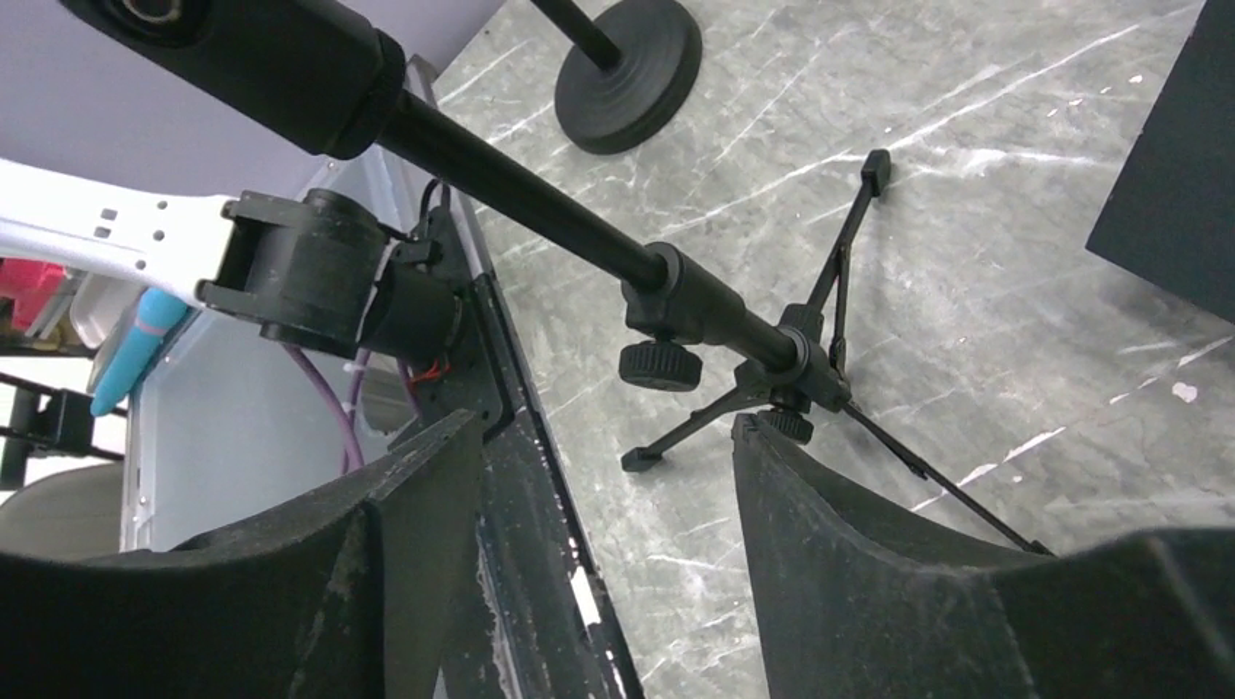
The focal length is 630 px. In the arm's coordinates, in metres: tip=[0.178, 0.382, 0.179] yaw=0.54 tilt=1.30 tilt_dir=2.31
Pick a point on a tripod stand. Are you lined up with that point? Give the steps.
Tripod stand: pixel (752, 393)
Going straight down, the gripper lands at: (833, 500)
Gap right in the picture ≈ -0.009 m
Gap up in the picture ≈ 0.036 m
Picture right, in the arm's axes = (cos(yaw), sin(yaw)) = (cos(0.54), sin(0.54)) = (0.858, 0.514)
Picture up, in the arm's axes = (-sin(yaw), cos(yaw)) = (-0.514, 0.858)
Move = gap right × picture right + gap up × picture up = -0.009 × (0.858, 0.514) + 0.036 × (-0.514, 0.858) = (-0.026, 0.026) m
New position = tip + move = (0.178, 0.382) + (-0.026, 0.026) = (0.152, 0.408) m
Distance to move = √((-0.026)² + 0.026²) = 0.037 m
Lined up (within 0.02 m)? 0.037 ≥ 0.02, so no
